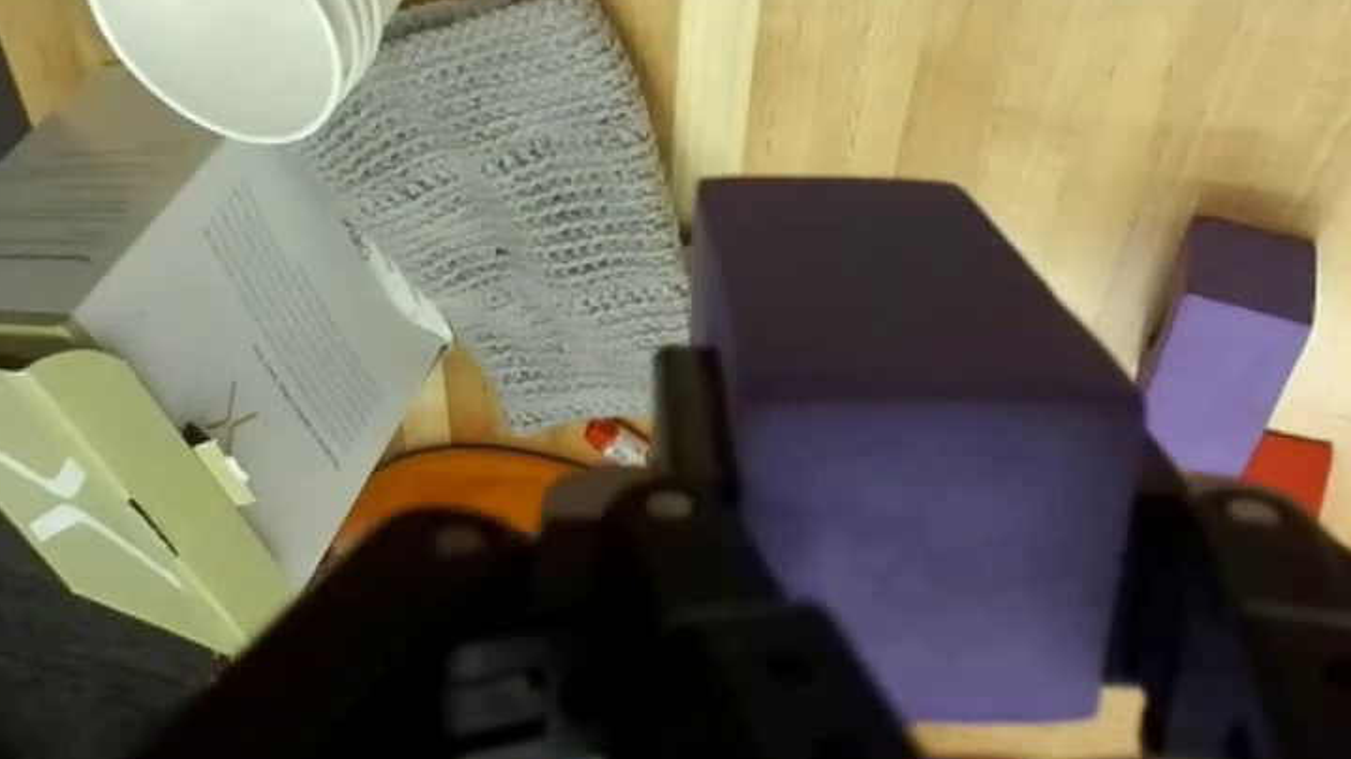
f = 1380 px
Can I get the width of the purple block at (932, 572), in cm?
roughly 4.0 centimetres
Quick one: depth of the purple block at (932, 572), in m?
It's about 0.131 metres away.
